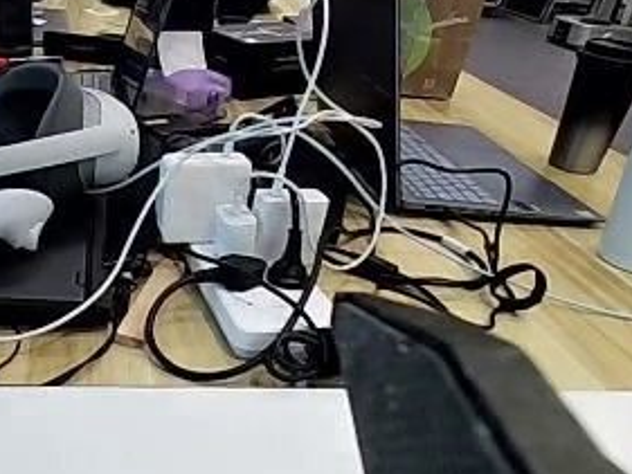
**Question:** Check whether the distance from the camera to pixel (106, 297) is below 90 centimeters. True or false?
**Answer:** True

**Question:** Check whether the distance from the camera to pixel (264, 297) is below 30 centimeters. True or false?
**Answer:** False

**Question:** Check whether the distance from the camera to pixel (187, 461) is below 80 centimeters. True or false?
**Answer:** True

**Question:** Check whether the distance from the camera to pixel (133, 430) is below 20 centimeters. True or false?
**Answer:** False

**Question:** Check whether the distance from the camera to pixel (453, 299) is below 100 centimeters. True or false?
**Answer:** True

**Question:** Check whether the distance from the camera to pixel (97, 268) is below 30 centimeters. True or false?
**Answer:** False

